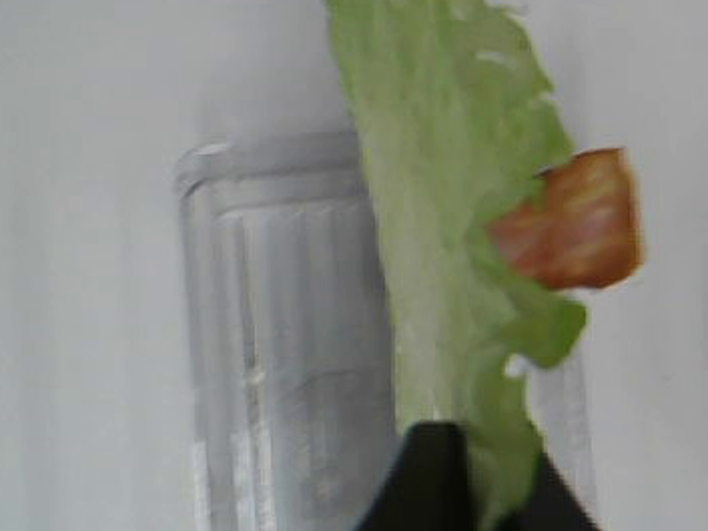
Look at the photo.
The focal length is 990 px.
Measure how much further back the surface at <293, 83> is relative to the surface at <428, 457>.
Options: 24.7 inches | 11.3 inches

11.3 inches

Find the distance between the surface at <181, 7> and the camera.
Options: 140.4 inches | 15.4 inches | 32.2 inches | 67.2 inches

15.4 inches

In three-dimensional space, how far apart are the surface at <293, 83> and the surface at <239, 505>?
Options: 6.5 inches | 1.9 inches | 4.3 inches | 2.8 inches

6.5 inches

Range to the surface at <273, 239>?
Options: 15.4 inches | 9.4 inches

15.4 inches

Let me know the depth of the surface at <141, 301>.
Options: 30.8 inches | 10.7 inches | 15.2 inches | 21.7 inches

15.2 inches

